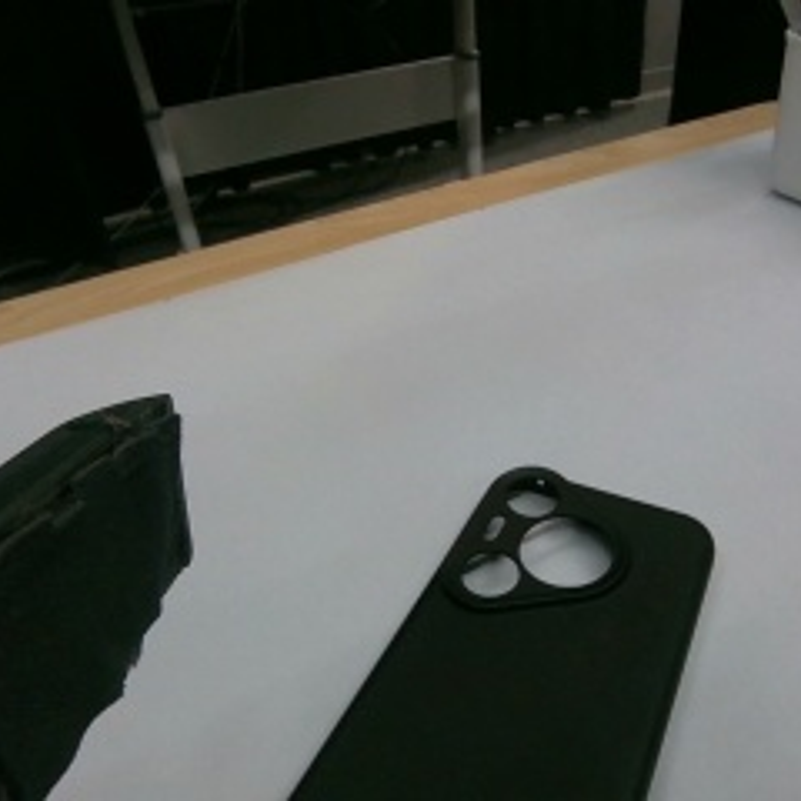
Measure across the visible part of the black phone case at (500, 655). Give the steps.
Actual size: about 7.5 cm
Edges: (401, 627), (667, 703)
Size in pixels = sqrt((667 - 401)^2 + (703 - 627)^2) = 277 px
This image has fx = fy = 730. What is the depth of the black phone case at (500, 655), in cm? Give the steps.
Distance from the camera = focal length * actual size / size in pixels = 730 * 7.5 / 277 = 19.8 cm
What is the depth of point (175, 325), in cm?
36.7
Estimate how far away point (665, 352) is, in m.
0.33
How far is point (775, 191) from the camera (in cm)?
46.7
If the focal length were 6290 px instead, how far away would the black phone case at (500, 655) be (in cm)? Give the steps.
Distance from the camera = focal length * actual size / size in pixels = 6290 * 7.5 / 277 = 170.3 cm
